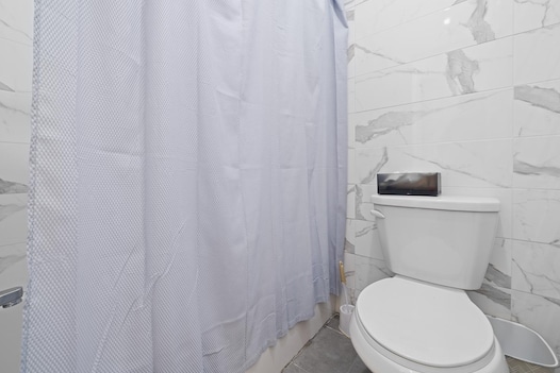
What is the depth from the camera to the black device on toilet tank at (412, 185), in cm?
104.6
